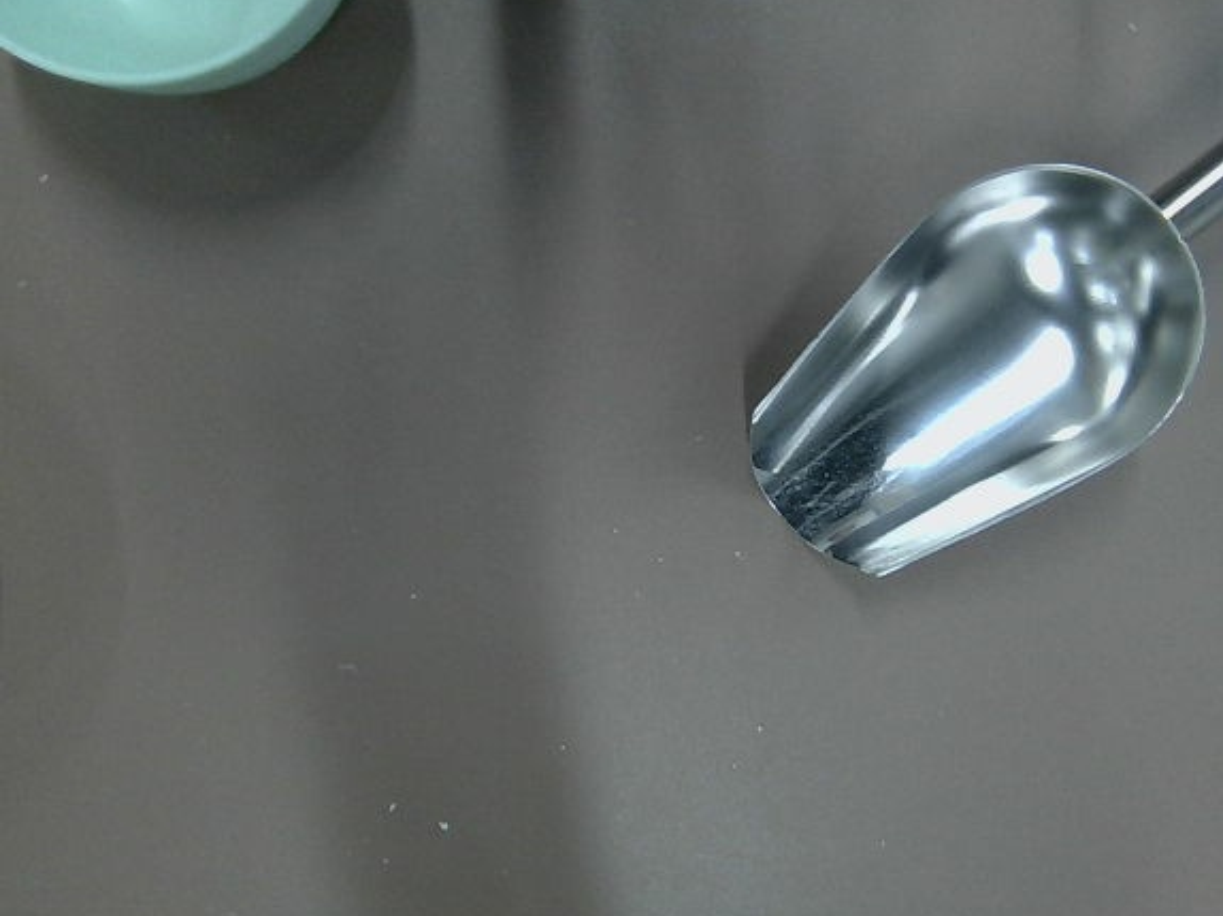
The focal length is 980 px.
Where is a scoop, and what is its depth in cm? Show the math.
Position in the image: (983, 373)
Edge pixels: (1013, 170), (1152, 436)
Span in the image = √((1152 − 1013)² + (436 − 170)²) = 300 px
True span ≈ 9.3 cm
Distance from the camera = focal length × true span ÷ span in the image = 980 × 9.3 ÷ 300 = 30.4 cm
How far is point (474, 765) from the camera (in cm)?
35.0
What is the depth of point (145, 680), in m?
0.347
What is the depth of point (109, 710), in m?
0.347
